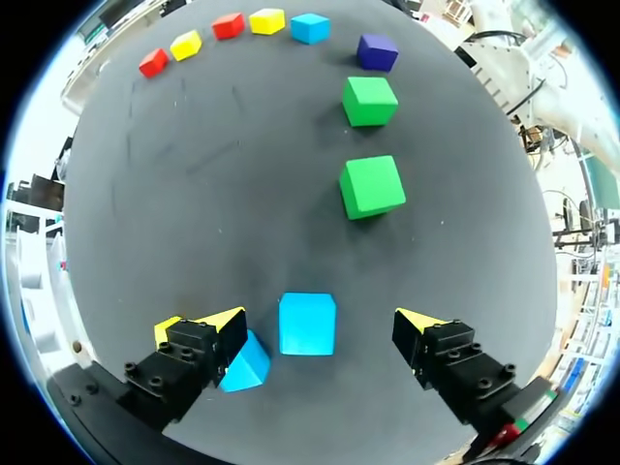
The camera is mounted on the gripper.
<question>Which sits in front relative to the camera, the spot at <263, 306> or the green cube @ <373, 187>?</question>
<answer>The green cube @ <373, 187></answer>
<question>Which sits in front relative to the camera, the spot at <422, 135> or the blue cube @ <307, 325>?</question>
<answer>The blue cube @ <307, 325></answer>
<question>How far away from the viewer does the spot at <213, 239> sit? Round it.</question>
<answer>13 centimeters</answer>
<question>Checking: how far is the blue cube @ <307, 325> from the green cube @ <373, 187>? Round it.</question>
<answer>8 centimeters</answer>
